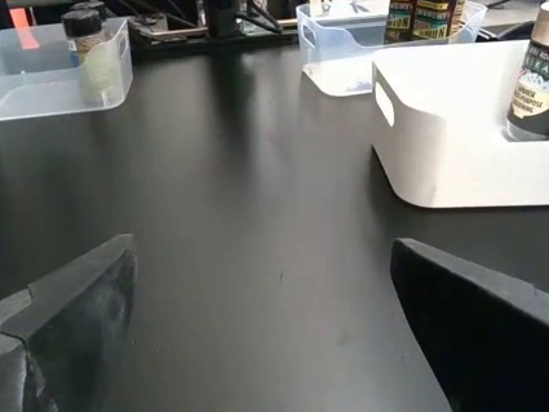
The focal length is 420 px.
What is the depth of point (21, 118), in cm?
53.0
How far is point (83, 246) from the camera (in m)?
0.31
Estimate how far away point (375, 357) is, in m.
0.22
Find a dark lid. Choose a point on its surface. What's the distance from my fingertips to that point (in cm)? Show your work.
Where the fingertips would meet: at (268, 253), depth: about 10.9 cm
Dark lid: at (80, 20), depth: about 48.7 cm
Forward = object depth - fingertip depth = 48.7 - 10.9 = 37.8 cm
Right of the fingertips: about -18.3 cm
Down from the fingertips: about -20.8 cm
Total distance = sqrt(forward^2 + right^2 + down^2) = sqrt(37.8^2 + (-18.3)^2 + (-20.8)^2) = 46.9 cm
